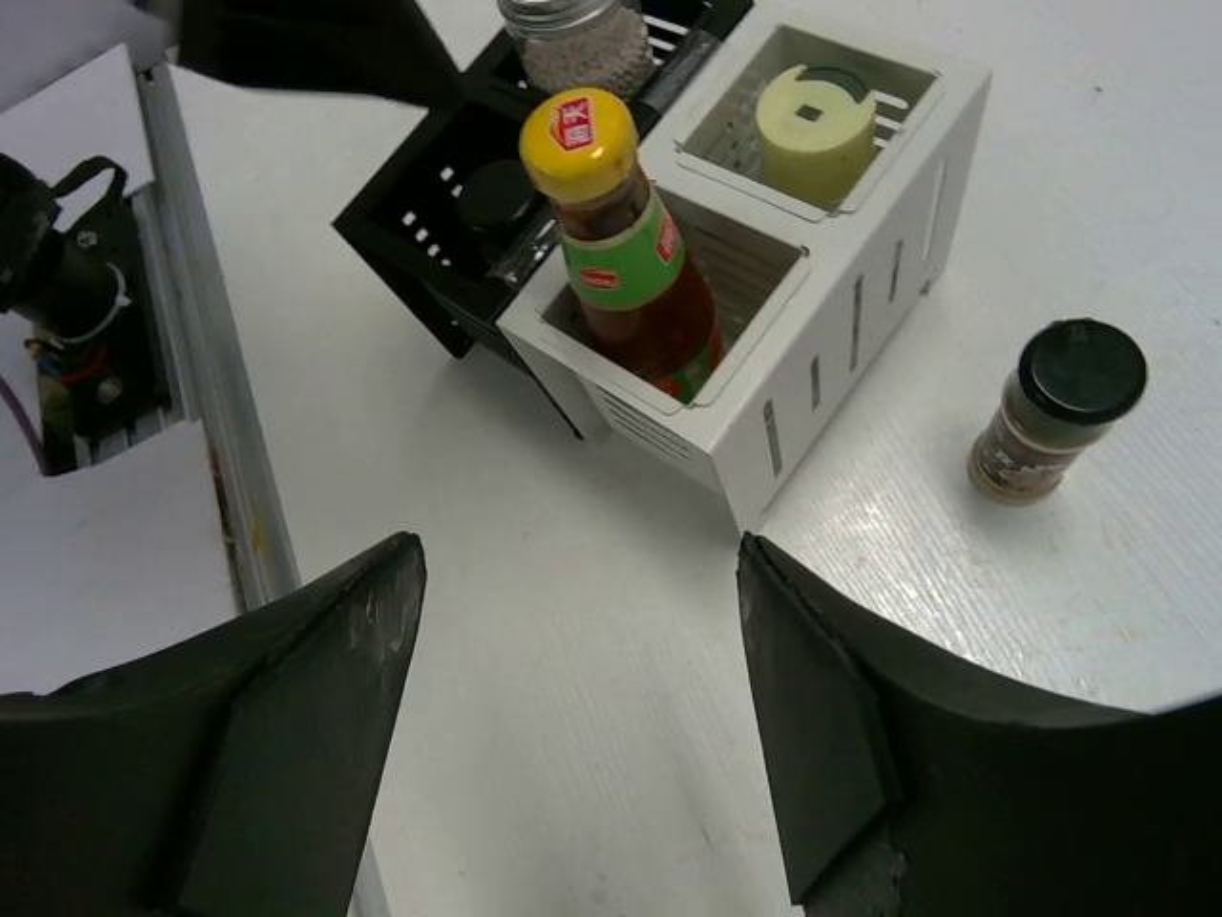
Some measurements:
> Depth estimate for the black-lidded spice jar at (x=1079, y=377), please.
26.1 cm
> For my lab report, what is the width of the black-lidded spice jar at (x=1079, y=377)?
3.9 cm
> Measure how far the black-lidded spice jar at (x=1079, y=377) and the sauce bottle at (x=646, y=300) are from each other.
15.5 cm
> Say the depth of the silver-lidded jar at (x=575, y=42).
31.1 cm
